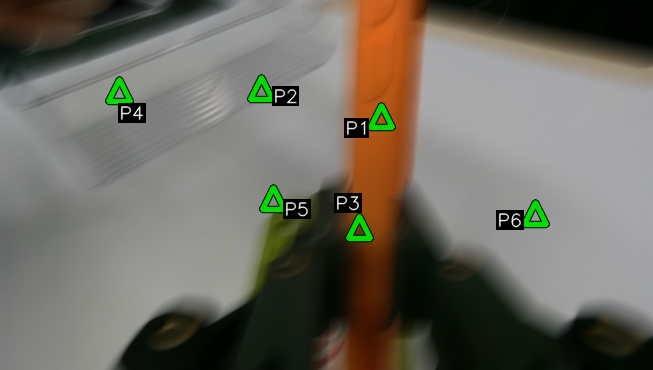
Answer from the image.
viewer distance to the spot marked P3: 3.1 inches
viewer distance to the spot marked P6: 7.7 inches
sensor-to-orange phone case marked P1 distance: 2.9 inches
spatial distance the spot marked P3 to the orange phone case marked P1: 1.0 inches
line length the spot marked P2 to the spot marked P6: 10.0 inches
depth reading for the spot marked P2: 12.8 inches
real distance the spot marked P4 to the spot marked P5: 8.9 inches
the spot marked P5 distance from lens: 8.8 inches
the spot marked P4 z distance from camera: 13.0 inches
